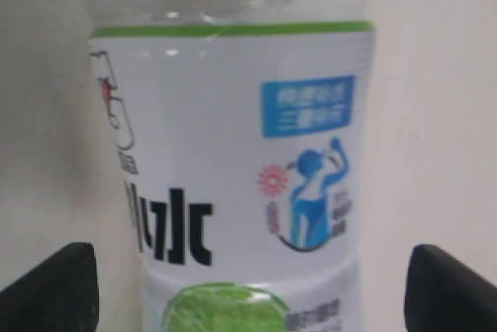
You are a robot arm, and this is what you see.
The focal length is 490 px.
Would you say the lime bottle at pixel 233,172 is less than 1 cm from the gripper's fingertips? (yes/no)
No.
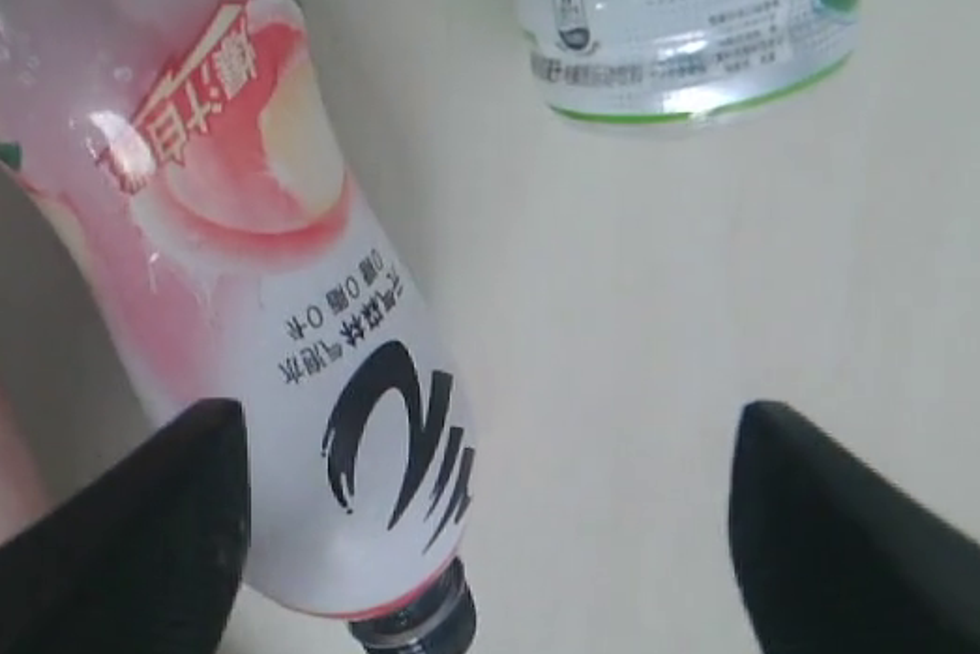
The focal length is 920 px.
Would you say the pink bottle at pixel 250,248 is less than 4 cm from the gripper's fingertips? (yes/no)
No.
